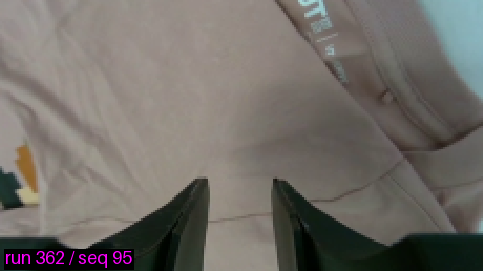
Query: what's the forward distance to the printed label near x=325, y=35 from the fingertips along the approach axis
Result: 6.4 centimeters
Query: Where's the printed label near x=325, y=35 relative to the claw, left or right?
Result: right
